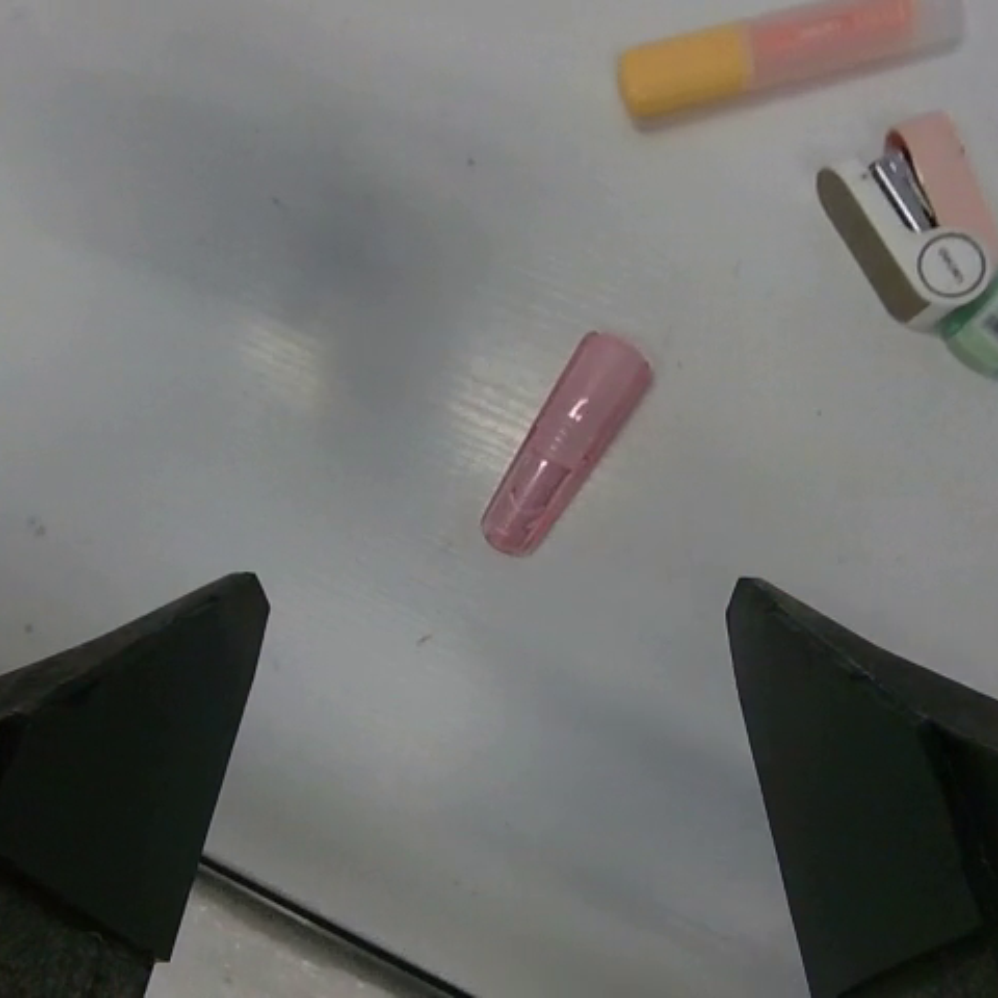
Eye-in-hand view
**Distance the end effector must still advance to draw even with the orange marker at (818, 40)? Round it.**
roughly 22 cm

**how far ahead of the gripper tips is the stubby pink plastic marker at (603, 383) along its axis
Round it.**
roughly 13 cm

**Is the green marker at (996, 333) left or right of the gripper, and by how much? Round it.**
16 cm right

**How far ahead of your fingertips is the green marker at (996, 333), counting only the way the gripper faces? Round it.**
roughly 13 cm

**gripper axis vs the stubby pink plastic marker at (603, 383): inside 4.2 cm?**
no

